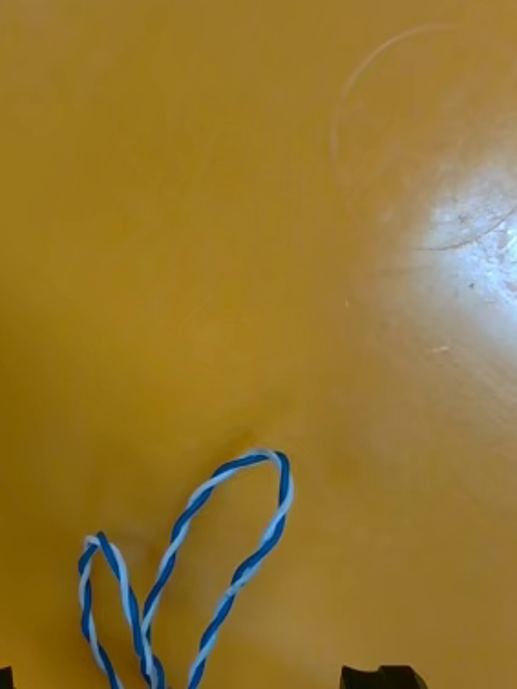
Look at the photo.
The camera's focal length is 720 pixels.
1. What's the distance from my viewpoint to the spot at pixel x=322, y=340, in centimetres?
11.8
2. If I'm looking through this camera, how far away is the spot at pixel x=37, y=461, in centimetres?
11.8
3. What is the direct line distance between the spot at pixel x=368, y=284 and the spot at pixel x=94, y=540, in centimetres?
6.3
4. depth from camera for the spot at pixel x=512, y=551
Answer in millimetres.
135
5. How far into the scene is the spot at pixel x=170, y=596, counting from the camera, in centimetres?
12.9
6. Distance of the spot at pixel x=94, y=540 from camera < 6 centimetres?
No
